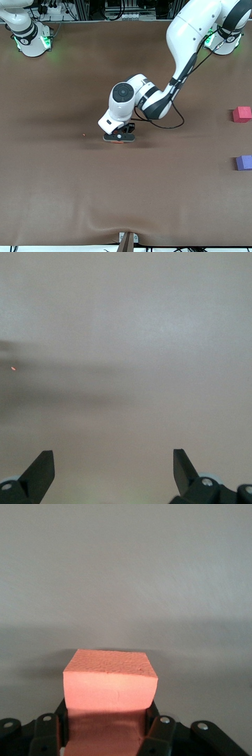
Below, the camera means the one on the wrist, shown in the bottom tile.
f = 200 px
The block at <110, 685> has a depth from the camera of 13.0 centimetres.
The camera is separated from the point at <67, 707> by 13.1 centimetres.
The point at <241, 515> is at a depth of 21.2 centimetres.
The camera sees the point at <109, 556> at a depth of 20.0 centimetres.
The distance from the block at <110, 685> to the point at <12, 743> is 6.0 centimetres.
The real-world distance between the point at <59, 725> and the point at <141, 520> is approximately 19.2 centimetres.
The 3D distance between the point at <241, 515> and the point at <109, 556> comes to 14.4 centimetres.
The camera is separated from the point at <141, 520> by 20.1 centimetres.
